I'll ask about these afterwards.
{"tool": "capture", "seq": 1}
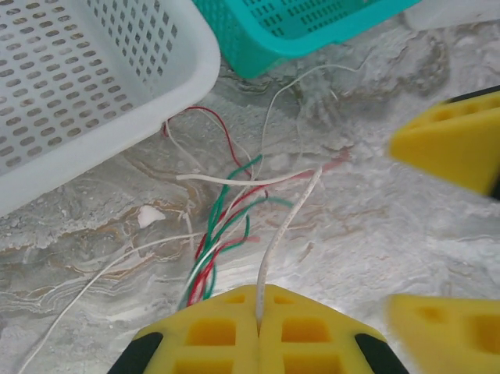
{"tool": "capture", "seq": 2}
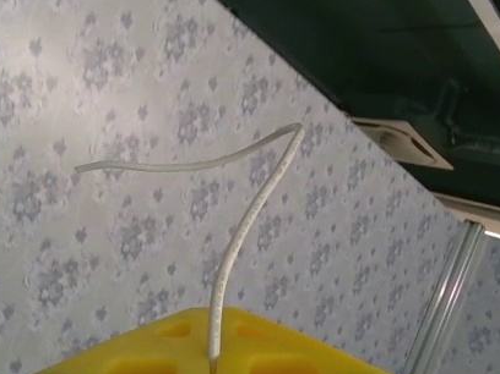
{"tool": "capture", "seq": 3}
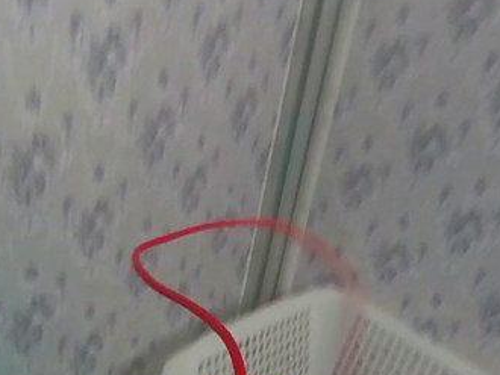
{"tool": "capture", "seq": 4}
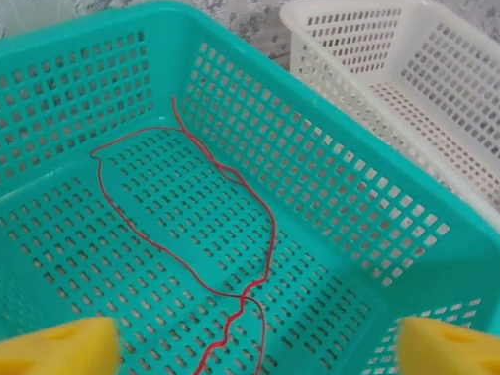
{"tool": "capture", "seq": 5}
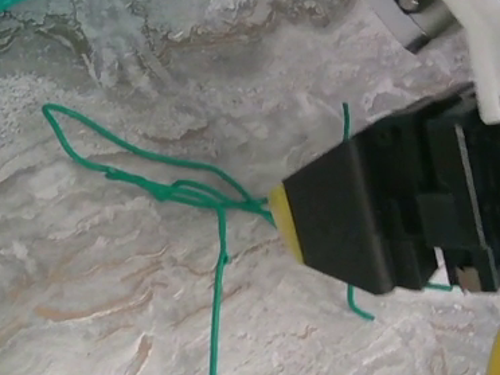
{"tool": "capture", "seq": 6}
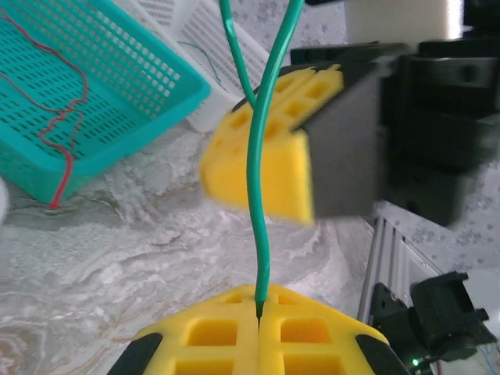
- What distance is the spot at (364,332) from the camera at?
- I'd say 2.5 in.
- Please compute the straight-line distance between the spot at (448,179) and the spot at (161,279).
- approx 11.3 in
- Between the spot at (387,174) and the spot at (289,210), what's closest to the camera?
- It's the spot at (289,210).
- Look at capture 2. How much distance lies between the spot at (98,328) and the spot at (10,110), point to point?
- Around 9.1 in.
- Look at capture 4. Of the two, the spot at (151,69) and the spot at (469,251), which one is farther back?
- The spot at (151,69) is more distant.
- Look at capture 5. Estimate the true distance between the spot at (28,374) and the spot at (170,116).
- Looks like 5.8 in.
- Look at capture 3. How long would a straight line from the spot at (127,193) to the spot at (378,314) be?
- Close to 12.3 in.
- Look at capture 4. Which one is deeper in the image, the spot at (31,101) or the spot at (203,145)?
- The farther one is the spot at (203,145).
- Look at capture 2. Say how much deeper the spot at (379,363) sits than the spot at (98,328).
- Around 15.1 in, I think.
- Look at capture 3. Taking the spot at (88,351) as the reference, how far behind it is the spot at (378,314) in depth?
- 4.9 in behind.
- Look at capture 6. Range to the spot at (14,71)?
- The depth is 14.7 in.
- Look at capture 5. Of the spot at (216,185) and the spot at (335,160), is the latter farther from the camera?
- no
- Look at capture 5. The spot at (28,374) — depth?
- Roughly 8.4 in from the viewpoint.
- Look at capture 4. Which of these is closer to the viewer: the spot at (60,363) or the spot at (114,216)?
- The spot at (60,363) is nearer.
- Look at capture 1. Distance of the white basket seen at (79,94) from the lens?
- Roughly 10.1 in.
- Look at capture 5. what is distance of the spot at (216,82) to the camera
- It's 12.5 in away.
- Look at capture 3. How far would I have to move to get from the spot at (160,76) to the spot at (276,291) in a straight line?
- About 13.8 in apart.
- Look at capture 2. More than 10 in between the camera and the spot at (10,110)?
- yes
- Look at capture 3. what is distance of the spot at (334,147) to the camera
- Looks like 24.9 in.
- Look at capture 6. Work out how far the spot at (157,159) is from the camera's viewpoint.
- Estimated at 16.7 in.
